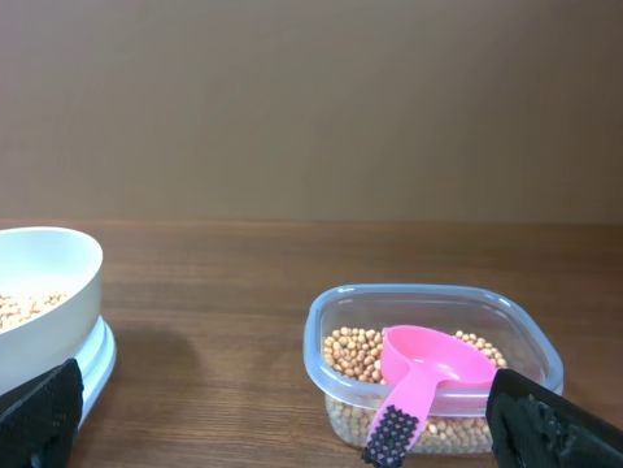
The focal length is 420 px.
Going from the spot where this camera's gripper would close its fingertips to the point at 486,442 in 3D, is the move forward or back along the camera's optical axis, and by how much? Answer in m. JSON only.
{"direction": "forward", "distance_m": 0.181}

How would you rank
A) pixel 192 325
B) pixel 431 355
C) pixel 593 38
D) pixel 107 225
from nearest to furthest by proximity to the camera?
pixel 431 355, pixel 192 325, pixel 593 38, pixel 107 225

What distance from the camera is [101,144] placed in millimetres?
587

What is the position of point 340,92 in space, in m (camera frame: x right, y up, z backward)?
(0.038, 0.185, -0.556)

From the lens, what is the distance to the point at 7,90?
0.551 m

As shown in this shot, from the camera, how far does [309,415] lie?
31.7 cm

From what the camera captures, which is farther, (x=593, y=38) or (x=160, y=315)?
(x=593, y=38)

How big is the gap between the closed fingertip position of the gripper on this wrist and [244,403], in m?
0.254

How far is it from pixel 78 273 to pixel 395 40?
447 mm

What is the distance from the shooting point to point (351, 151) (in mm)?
593

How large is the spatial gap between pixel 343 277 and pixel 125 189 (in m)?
0.361

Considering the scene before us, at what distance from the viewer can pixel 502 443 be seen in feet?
0.299

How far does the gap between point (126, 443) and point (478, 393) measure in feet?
0.780

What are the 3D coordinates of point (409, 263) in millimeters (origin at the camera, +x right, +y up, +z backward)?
(121, -36, -530)

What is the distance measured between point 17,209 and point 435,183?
643 mm

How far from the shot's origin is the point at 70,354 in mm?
294

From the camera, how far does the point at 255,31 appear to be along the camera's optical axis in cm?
52.1

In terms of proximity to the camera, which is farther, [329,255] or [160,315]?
[329,255]

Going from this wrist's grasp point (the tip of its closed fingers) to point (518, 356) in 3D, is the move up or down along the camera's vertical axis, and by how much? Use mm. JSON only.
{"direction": "down", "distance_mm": 52}

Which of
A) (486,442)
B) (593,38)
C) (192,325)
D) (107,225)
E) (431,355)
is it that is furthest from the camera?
(107,225)

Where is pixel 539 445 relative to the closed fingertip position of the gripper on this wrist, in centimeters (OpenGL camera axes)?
(4.8, -0.4, 1.5)

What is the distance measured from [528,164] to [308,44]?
0.345 m

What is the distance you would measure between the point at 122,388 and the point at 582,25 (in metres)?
0.638

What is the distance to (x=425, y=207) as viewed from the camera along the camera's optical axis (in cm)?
63.2

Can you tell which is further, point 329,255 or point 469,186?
point 469,186

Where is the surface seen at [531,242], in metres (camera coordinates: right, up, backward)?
(0.297, -0.011, -0.585)

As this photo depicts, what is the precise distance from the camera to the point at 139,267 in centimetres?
50.8
